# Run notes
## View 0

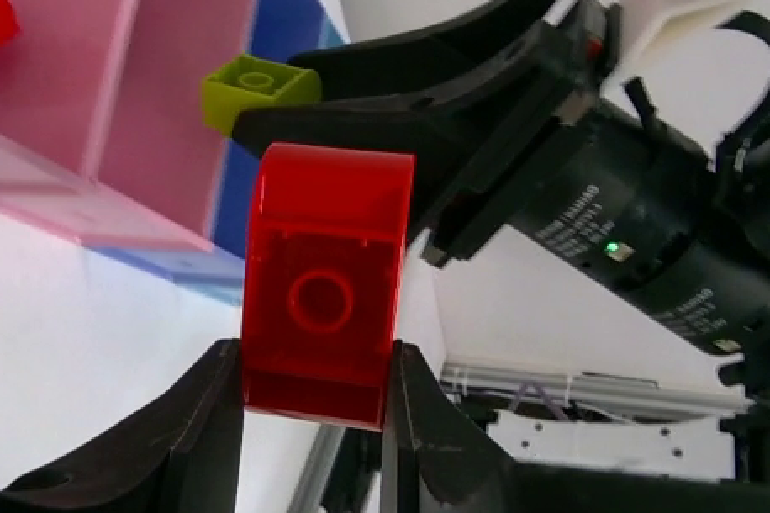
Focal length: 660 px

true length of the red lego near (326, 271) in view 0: 5.8 centimeters
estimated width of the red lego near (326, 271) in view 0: 3.2 centimeters
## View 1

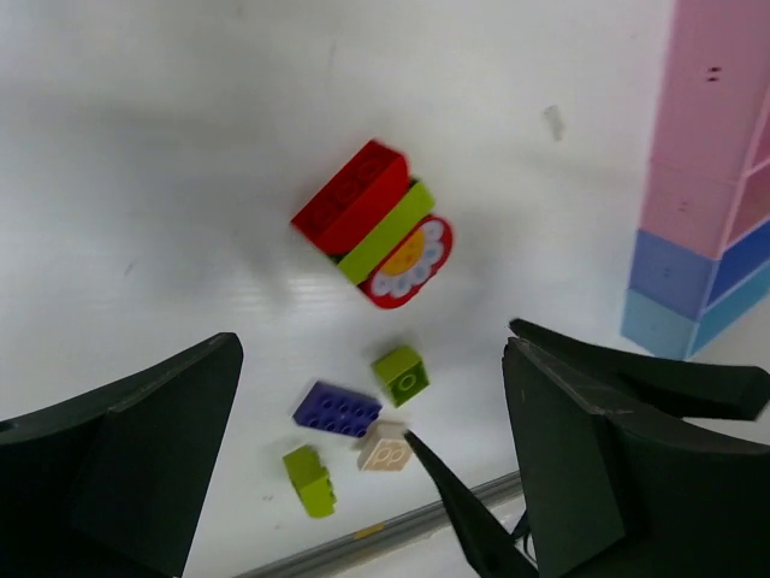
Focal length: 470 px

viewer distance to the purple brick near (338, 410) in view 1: 32.3 centimeters
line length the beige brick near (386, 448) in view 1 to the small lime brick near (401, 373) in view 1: 7.5 centimeters
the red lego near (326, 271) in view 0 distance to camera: 13.6 centimeters
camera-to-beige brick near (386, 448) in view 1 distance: 36.3 centimeters
